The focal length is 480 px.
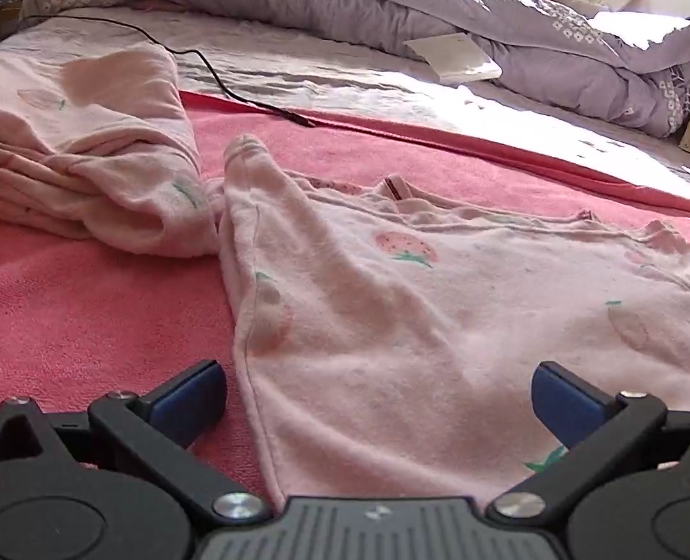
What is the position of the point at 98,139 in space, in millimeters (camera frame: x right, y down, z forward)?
(-128, -69, 215)

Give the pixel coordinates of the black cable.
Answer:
[225,90]

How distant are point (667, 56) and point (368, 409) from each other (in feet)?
4.231

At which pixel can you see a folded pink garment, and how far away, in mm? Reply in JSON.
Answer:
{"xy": [52, 150], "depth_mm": 207}

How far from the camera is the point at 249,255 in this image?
17.5 centimetres

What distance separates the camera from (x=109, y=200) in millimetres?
195

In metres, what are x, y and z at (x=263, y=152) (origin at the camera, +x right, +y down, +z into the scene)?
(-0.041, -0.064, 0.232)

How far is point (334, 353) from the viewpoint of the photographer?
158mm

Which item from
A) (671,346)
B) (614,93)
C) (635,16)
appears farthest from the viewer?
(635,16)

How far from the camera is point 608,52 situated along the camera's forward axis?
2.980 feet

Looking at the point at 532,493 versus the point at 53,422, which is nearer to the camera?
the point at 532,493

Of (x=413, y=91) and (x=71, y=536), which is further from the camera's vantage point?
(x=413, y=91)

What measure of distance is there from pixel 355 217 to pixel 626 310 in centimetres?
15.6

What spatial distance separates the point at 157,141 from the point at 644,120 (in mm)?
1141

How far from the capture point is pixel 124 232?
0.610 ft

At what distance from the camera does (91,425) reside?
0.283 ft

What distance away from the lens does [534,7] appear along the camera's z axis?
2.937 ft

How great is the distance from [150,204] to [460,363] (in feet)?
0.443

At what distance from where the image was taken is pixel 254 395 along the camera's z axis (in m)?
0.140
